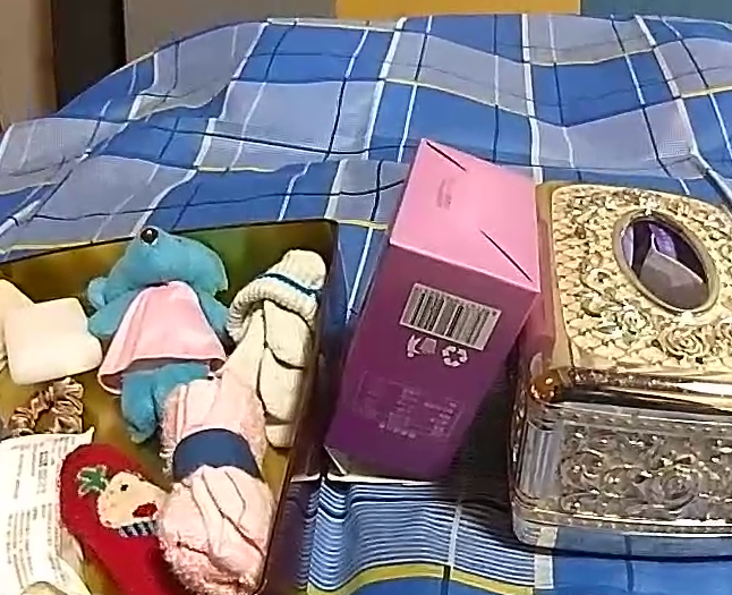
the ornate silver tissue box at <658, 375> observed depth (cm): 22.6
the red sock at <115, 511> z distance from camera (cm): 27.8
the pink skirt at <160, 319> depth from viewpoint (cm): 38.7
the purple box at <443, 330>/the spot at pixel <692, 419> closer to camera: spot at pixel <692, 419>
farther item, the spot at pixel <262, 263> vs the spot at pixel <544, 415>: spot at pixel <262, 263>
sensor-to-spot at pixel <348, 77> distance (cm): 77.6
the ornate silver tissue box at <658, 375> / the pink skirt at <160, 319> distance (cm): 27.2
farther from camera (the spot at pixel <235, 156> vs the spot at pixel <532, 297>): spot at pixel <235, 156>
